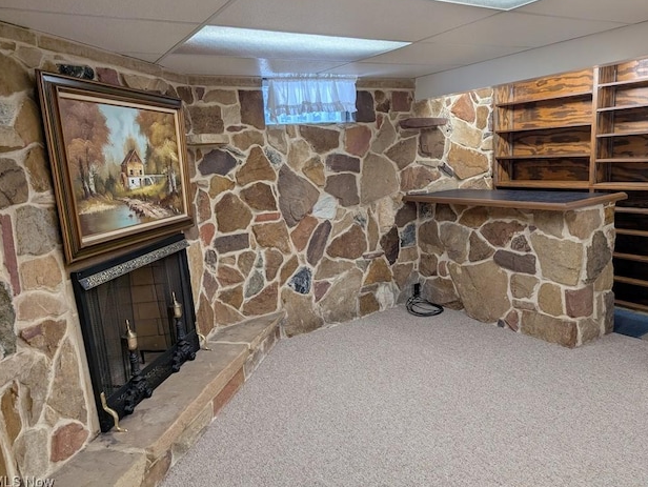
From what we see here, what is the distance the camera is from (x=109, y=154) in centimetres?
210

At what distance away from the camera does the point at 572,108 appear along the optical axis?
389 centimetres

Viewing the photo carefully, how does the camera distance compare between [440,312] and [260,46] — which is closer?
[260,46]

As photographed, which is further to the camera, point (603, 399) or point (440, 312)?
point (440, 312)

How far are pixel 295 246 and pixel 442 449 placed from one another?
1.77 meters

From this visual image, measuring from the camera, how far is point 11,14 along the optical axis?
1558mm

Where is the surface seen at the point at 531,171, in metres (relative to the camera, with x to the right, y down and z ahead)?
(1.93, -0.66, 4.31)

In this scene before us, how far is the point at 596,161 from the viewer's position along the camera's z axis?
12.0 feet

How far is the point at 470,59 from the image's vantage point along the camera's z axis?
3.00 metres

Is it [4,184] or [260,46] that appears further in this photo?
[260,46]

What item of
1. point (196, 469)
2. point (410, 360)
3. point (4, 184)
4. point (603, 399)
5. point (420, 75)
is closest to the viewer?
point (4, 184)

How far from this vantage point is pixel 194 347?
2750mm

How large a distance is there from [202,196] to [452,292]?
217cm

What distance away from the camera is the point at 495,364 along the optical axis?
2902 millimetres

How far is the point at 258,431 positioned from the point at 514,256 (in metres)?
2.13

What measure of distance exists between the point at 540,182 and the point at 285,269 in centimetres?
242

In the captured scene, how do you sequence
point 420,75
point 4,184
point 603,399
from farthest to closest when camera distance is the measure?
1. point 420,75
2. point 603,399
3. point 4,184

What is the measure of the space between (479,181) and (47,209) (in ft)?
11.3

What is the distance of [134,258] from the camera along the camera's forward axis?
7.37 feet

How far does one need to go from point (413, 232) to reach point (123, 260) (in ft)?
8.36

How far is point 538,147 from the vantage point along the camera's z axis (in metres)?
4.19

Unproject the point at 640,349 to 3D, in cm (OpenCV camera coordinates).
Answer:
(203, 68, 299)

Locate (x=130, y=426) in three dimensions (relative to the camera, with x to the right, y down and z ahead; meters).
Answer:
(-0.85, 0.81, 2.05)
